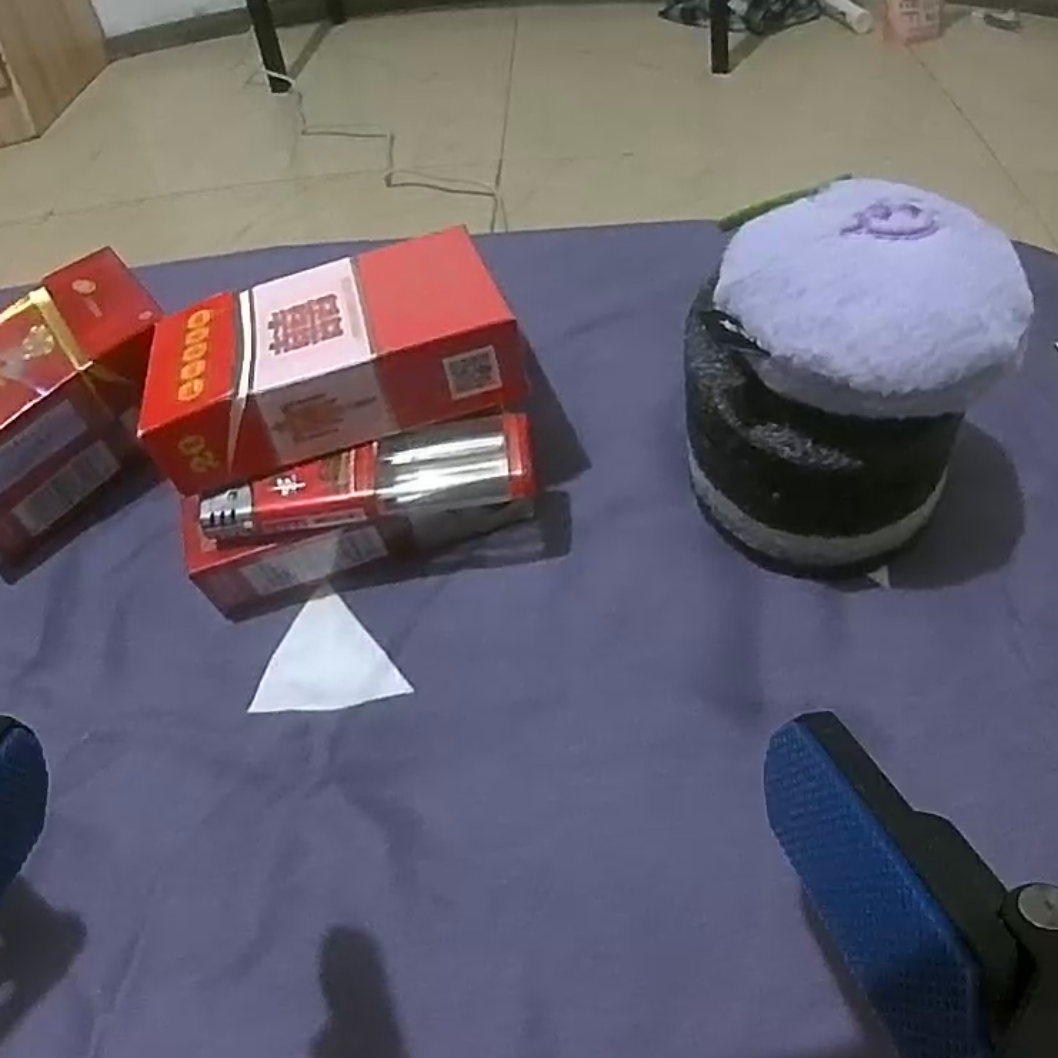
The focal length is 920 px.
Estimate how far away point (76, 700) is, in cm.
21.7
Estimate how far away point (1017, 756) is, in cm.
15.2
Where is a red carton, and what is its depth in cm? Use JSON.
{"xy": [309, 364], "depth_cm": 19.4}
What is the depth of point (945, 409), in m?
0.14
